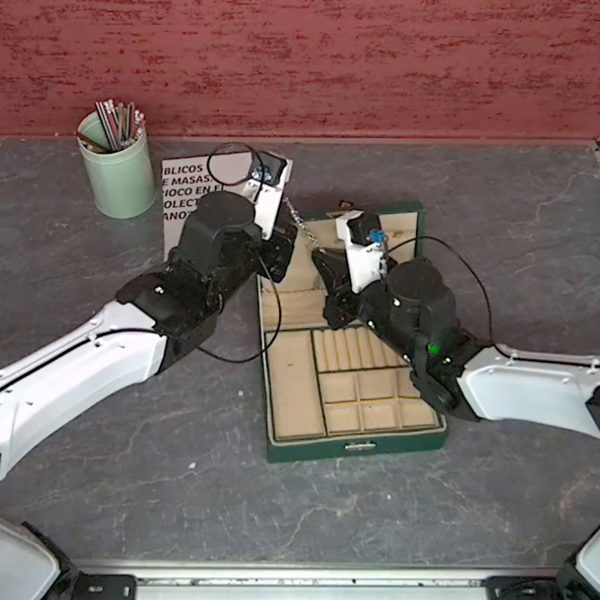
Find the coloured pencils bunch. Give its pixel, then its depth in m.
(119, 124), 1.063 m
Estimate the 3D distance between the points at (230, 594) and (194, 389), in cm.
25.7
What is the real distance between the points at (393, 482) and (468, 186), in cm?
54.6
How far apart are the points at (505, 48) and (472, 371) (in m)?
0.65
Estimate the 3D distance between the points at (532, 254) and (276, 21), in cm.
56.3
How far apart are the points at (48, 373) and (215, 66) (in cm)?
73.5
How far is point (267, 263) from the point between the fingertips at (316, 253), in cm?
15.0
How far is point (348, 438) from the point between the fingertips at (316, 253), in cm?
23.6
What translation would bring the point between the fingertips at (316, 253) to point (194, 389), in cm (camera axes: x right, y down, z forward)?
-16.9, 19.3, 4.4
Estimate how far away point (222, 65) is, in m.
1.14
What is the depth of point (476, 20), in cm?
106.3
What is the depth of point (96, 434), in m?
0.89
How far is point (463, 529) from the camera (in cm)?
81.7
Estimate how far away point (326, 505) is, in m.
0.83
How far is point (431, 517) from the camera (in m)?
0.82
